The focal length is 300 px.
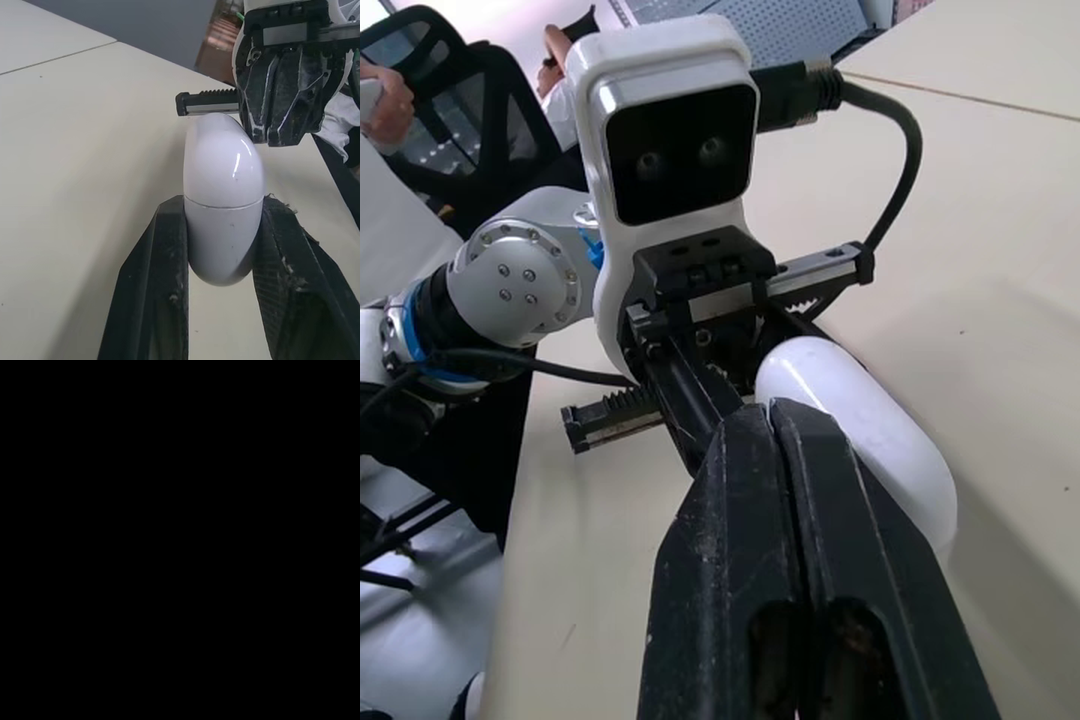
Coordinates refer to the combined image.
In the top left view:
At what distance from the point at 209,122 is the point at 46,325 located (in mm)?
114

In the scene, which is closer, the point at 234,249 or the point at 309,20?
the point at 234,249

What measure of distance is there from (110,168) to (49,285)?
0.110m

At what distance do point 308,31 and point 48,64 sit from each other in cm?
34.0

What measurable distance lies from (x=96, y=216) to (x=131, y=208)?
0.025 metres

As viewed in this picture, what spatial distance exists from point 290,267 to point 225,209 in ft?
0.061

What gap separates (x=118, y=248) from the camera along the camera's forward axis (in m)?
0.179

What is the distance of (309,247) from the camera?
2.50 inches

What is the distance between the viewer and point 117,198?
21.2 cm

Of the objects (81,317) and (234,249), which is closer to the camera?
(234,249)

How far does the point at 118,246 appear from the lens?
0.180 m

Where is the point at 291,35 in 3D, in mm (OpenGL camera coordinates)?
(40, 52, -103)

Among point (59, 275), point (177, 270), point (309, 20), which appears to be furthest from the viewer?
point (59, 275)

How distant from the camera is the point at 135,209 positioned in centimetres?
20.8

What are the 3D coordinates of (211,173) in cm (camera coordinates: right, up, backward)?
(0.7, 0.1, -6.9)

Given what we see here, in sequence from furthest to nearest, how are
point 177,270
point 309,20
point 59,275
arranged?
point 59,275, point 309,20, point 177,270

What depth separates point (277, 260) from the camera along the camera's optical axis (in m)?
0.062

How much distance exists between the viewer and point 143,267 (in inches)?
2.48

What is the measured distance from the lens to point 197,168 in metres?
0.071

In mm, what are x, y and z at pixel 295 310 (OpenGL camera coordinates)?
(24, -27, -58)

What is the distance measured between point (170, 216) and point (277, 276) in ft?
0.091

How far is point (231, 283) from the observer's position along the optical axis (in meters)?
0.078
